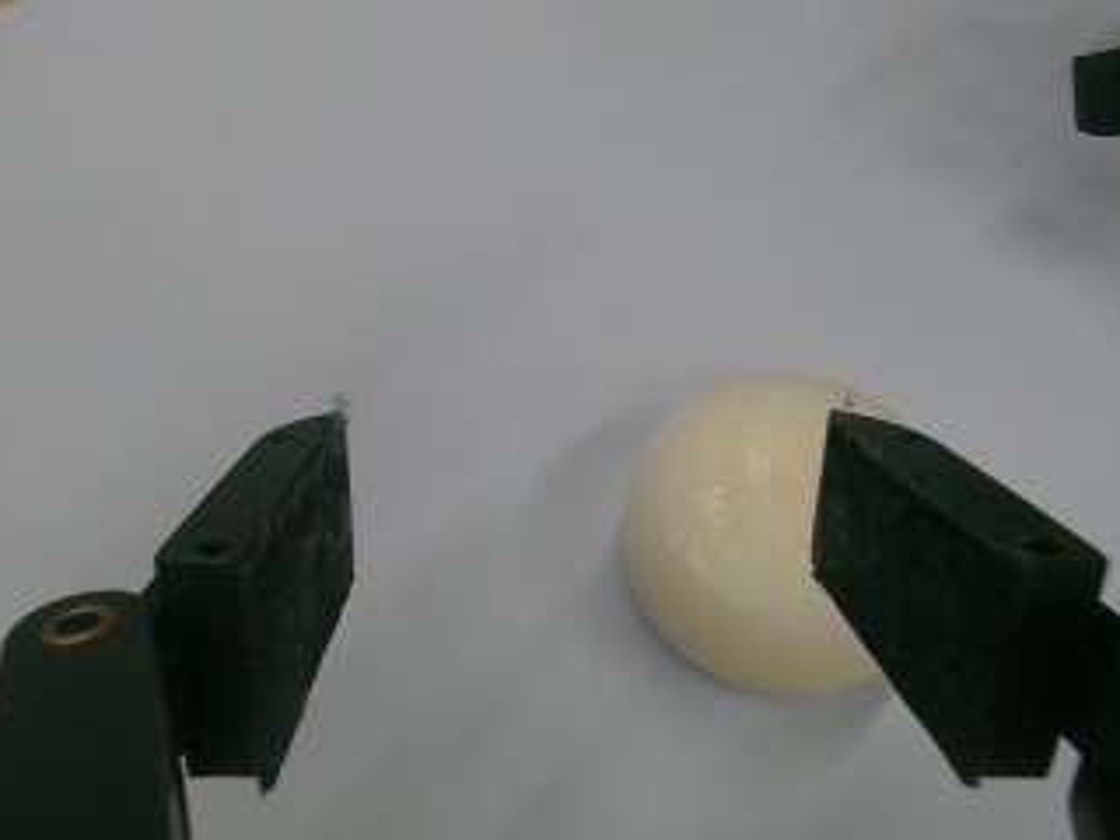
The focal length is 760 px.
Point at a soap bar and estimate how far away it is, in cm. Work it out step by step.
Location: (722, 498)
Endpoints: (744, 685), (766, 371)
Apparent size = √((766 − 744)² + (685 − 371)²) = 315 px
Physical size ≈ 6.7 cm
Depth = focal length × physical size ÷ apparent size = 760 × 6.7 ÷ 315 = 16.2 cm
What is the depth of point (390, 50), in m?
0.299
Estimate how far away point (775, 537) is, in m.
0.146
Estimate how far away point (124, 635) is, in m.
0.065
